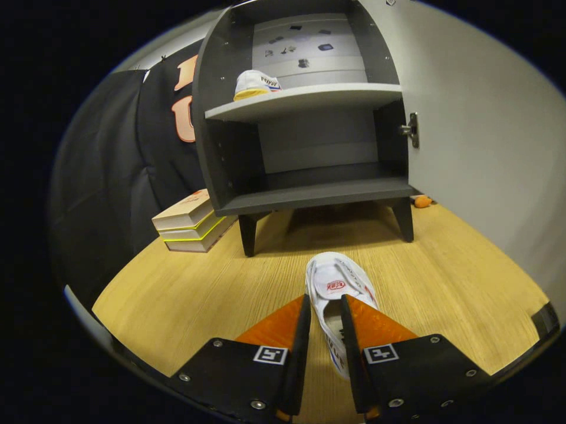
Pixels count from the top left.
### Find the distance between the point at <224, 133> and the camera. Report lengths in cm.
33.8 centimeters

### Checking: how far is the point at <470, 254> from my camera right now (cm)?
19.7 centimeters

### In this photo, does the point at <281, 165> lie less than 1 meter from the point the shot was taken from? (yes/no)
yes

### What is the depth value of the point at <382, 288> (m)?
0.214 meters

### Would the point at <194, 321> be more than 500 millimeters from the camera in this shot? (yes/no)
no

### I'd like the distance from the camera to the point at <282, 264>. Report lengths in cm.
33.2 centimeters

